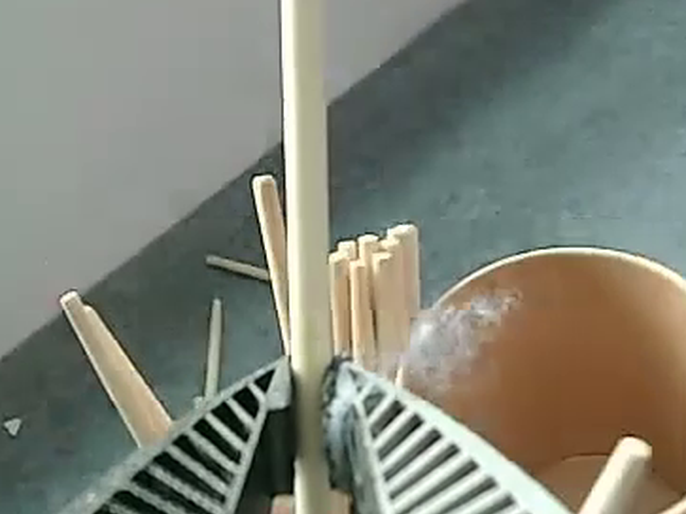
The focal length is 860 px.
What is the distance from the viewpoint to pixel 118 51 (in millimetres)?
509

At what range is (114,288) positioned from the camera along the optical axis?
53.9cm

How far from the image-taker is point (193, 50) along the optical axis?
541mm

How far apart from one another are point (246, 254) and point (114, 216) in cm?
9.0

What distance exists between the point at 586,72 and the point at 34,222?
36.4 centimetres

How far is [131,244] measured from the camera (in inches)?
22.25

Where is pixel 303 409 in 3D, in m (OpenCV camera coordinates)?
(-0.006, 0.024, 0.138)

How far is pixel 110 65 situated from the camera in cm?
50.9

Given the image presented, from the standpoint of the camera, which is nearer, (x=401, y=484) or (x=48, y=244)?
(x=401, y=484)

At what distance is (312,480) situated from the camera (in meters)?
0.138

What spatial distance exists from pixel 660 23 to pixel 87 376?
441 mm

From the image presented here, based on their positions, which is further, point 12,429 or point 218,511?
point 12,429

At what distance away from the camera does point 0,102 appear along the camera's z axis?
47.5cm

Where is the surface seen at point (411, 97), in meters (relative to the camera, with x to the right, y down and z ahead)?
(0.046, -0.108, 0.578)

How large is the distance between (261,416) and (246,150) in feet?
1.601

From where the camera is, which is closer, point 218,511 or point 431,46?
point 218,511

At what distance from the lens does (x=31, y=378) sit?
0.503 meters
